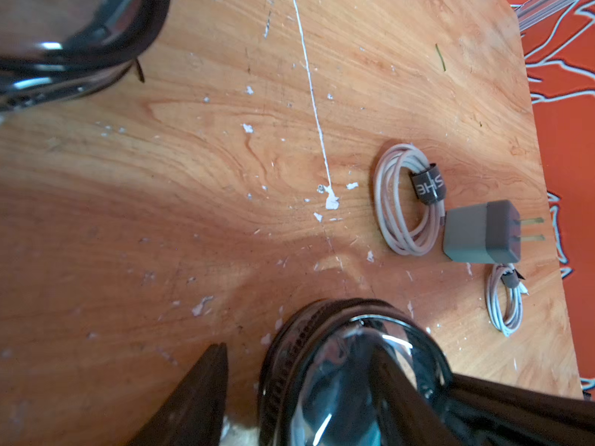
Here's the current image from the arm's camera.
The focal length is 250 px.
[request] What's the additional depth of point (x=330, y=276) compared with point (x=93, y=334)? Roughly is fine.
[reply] The gap is 6cm.
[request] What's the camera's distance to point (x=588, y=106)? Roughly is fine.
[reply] The camera is 47cm from point (x=588, y=106).
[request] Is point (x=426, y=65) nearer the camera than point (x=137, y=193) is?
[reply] No.
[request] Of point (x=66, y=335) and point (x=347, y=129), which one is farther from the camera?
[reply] Probably point (x=347, y=129).
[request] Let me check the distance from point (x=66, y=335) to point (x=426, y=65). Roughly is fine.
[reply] It comes to 30cm.
